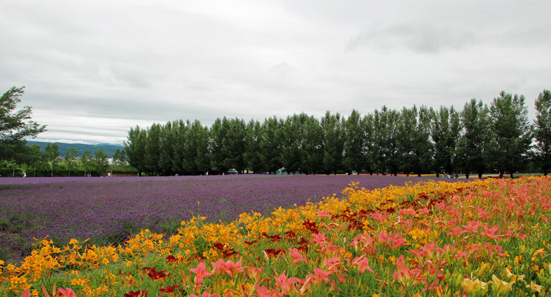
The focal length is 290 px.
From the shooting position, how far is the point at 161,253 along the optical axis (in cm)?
234

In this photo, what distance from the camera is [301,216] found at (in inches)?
150

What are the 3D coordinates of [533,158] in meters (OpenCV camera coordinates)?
(22.63, 0.90, 25.48)

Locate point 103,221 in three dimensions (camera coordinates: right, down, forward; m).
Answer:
(-3.02, 1.28, 5.09)

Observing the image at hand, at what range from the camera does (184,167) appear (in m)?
40.0

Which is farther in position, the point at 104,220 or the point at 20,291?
the point at 104,220

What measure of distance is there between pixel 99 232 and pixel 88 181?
520 inches

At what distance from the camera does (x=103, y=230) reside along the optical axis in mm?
4668

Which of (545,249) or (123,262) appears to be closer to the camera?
(545,249)

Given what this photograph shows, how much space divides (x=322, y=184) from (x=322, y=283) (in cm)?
968

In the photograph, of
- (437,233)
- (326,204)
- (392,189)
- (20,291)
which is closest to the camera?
(20,291)

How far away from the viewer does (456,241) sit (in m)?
2.07

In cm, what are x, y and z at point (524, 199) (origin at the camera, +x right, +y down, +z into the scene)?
(304, 62, 354)

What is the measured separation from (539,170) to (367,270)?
109 feet

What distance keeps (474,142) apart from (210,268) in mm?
31448

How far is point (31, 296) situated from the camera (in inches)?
77.1

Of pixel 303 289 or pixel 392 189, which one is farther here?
pixel 392 189

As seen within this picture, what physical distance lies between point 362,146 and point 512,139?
41.3 ft

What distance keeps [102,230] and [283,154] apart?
2937 cm

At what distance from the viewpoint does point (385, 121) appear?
102 feet

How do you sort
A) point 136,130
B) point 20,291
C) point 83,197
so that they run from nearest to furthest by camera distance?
point 20,291 < point 83,197 < point 136,130

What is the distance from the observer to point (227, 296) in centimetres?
139

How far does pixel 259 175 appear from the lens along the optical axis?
75.8ft
